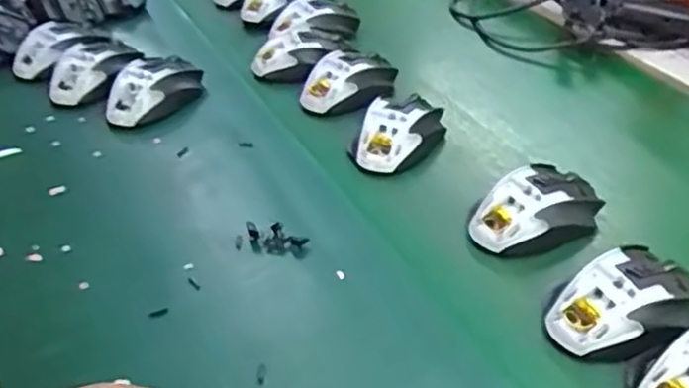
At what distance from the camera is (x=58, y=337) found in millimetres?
495

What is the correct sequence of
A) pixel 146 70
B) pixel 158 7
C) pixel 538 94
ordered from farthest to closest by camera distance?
pixel 158 7
pixel 538 94
pixel 146 70

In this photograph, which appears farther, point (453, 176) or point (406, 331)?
point (453, 176)

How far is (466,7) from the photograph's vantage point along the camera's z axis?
0.958m

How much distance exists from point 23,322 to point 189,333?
0.414 ft

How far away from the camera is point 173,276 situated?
53.9 centimetres

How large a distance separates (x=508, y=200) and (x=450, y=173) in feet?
0.326

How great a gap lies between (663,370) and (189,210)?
1.273ft

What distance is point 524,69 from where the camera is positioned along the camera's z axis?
0.832 meters

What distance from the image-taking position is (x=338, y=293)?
20.65 inches

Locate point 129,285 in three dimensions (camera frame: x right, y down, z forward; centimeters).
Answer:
(-16.4, 7.0, 53.2)

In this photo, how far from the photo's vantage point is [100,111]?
73.6 cm

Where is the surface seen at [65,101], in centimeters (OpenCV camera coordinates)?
(-30.0, -10.0, 75.2)

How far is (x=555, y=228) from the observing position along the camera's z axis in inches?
21.80

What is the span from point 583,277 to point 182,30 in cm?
63.0

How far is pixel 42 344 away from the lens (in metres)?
0.492

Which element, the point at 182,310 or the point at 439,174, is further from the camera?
the point at 439,174

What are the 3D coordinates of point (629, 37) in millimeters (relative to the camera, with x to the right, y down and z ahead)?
(335, -185, 821)

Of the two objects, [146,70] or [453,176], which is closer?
[453,176]

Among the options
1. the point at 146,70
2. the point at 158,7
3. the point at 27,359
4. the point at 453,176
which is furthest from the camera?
the point at 158,7

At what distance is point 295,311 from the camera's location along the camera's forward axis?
20.28 inches

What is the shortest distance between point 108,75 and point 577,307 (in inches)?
21.28
